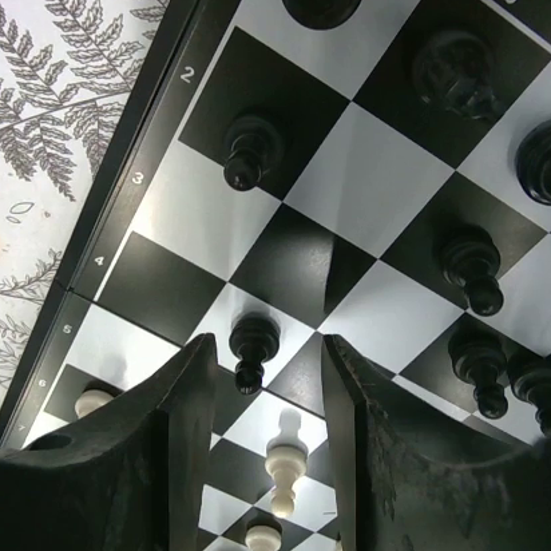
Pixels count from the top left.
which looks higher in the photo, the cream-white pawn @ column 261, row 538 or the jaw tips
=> The jaw tips.
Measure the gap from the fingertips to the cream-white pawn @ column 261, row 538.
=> 12.1 cm.
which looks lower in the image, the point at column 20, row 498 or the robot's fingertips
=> The point at column 20, row 498.
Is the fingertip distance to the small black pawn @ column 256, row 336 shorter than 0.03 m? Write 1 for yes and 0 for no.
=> 1
